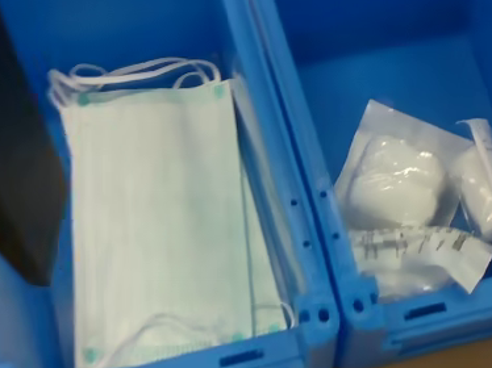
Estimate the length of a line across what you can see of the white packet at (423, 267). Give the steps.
Physical size ≈ 3.3 cm
Endpoints: (421, 228), (425, 291)
Size in pixels = √((425 - 421)² + (291 - 228)²) = 63 px
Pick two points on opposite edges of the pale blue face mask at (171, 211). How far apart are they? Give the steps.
Physical size ≈ 9.8 cm
Endpoints: (73, 221), (252, 204)
Size in pixels = √((252 - 73)² + (221 - 204)²) = 180 px
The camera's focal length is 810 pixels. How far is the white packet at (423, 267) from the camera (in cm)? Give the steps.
Depth = focal length × physical size / size in pixels = 810 × 3.3 / 63 = 42.4 cm
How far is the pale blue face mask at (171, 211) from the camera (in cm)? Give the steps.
Depth = focal length × physical size / size in pixels = 810 × 9.8 / 180 = 44.1 cm
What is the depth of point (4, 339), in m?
0.34
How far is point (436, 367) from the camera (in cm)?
44.0
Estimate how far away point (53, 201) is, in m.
0.12
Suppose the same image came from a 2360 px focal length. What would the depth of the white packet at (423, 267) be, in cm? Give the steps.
Depth = focal length × physical size / size in pixels = 2360 × 3.3 / 63 = 123.6 cm
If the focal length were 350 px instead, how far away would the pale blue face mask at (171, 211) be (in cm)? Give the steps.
Depth = focal length × physical size / size in pixels = 350 × 9.8 / 180 = 19.1 cm
